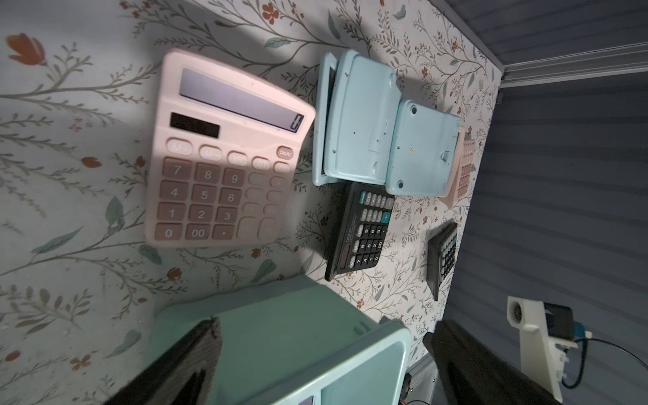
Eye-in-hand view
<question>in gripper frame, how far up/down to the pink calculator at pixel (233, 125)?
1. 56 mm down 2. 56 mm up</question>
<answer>2.</answer>
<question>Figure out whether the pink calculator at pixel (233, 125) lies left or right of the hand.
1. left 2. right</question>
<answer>1.</answer>
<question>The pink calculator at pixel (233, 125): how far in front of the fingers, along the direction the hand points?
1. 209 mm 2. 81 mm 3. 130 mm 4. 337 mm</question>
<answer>3.</answer>
